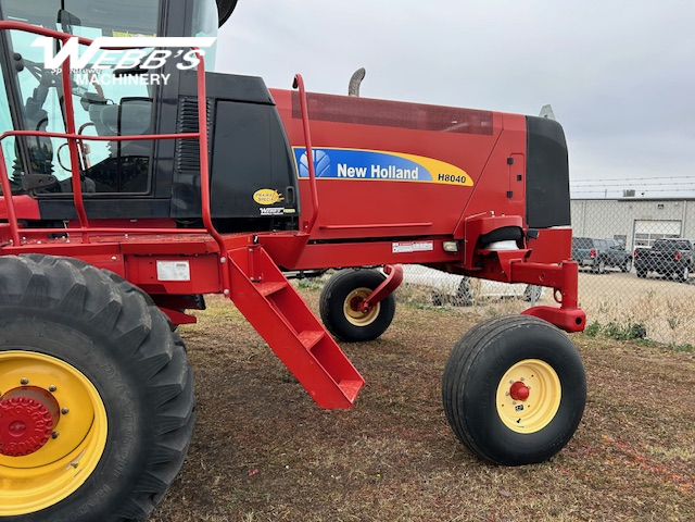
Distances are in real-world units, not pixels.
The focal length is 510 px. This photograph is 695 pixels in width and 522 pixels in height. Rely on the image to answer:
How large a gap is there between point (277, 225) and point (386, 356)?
8.35 ft

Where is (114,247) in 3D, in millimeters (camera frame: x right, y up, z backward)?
(-1121, 65, -2447)

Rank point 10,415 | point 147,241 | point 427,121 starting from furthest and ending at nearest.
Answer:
point 427,121, point 147,241, point 10,415

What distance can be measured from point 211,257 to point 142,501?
3.69ft

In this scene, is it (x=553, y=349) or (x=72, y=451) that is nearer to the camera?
(x=72, y=451)

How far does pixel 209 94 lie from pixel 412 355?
11.5 ft

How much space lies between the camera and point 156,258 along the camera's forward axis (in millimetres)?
2523

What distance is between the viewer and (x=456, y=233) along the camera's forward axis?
165 inches

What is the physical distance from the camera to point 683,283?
1406cm

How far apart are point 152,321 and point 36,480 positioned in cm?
82

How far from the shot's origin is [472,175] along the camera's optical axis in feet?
13.7

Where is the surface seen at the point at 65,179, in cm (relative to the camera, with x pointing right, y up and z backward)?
(-161, 46, -290)

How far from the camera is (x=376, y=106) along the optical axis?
3.80 meters

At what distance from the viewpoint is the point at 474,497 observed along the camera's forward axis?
2.71 meters

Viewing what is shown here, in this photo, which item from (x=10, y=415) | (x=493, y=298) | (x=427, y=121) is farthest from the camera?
(x=493, y=298)

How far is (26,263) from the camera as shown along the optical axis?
2.08 meters

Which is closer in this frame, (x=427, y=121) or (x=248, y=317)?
(x=248, y=317)

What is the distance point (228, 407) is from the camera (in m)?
3.94

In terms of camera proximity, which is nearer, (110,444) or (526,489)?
(110,444)

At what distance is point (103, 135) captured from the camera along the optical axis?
297 centimetres

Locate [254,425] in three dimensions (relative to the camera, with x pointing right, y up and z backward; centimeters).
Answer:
(-66, -116, -359)

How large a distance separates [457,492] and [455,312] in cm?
529

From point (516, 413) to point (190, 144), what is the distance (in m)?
2.51
